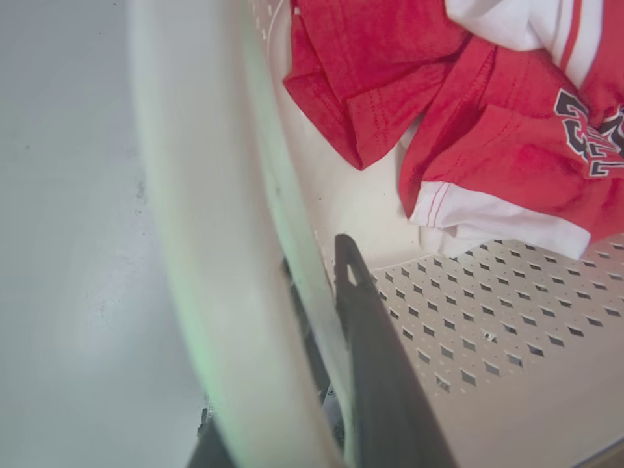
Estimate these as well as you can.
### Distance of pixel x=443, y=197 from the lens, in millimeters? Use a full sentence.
From the viewpoint of this photo, pixel x=443, y=197 is 218 millimeters away.

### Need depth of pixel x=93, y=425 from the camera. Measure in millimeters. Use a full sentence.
From the viewpoint of this photo, pixel x=93, y=425 is 423 millimeters away.

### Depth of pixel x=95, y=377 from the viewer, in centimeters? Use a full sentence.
The camera sees pixel x=95, y=377 at a depth of 40.5 centimeters.

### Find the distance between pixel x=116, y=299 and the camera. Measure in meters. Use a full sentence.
Pixel x=116, y=299 sits 0.384 meters from the camera.

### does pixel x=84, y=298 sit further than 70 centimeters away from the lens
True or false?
False.

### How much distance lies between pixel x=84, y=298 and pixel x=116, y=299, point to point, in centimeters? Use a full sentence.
The distance separating pixel x=84, y=298 and pixel x=116, y=299 is roughly 3.8 centimeters.

